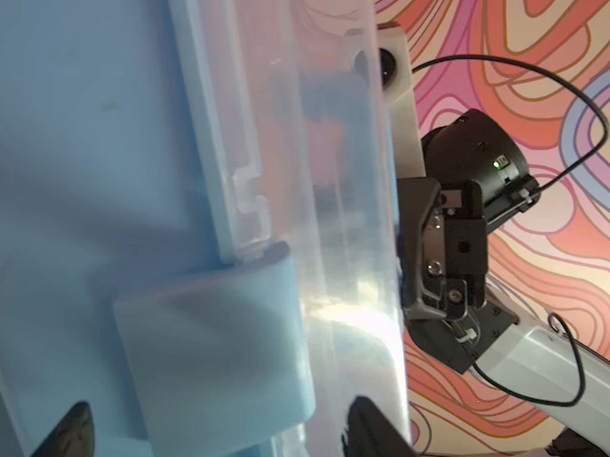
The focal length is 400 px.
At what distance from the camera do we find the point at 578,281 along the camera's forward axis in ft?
2.383

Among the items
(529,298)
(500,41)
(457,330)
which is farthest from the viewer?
(529,298)

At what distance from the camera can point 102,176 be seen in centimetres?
8.0

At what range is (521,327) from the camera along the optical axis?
33.9 cm

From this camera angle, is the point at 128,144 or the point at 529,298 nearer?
the point at 128,144

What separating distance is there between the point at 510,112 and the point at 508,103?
1.2 cm

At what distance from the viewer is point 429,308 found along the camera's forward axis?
8.48 inches

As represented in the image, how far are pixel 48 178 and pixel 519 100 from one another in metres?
0.687

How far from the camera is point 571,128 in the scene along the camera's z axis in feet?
2.157

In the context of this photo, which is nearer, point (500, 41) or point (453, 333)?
point (453, 333)

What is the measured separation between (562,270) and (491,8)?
0.386 metres

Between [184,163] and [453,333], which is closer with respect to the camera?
[184,163]

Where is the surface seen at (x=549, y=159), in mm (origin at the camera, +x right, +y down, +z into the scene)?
(343, -98, 669)

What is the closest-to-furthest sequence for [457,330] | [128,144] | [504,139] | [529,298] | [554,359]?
[128,144] < [504,139] < [457,330] < [554,359] < [529,298]

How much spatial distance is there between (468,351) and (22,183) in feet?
1.063

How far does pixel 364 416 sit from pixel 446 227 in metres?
0.154

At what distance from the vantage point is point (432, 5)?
0.600 metres

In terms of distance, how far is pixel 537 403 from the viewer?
36.5 cm

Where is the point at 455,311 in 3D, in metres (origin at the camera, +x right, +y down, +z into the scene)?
(0.073, 0.039, 0.231)

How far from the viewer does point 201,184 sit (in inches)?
3.51

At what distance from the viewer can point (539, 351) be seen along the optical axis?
1.145 feet

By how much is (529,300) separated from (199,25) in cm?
76.0

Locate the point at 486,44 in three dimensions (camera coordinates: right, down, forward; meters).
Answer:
(0.248, -0.247, 0.619)
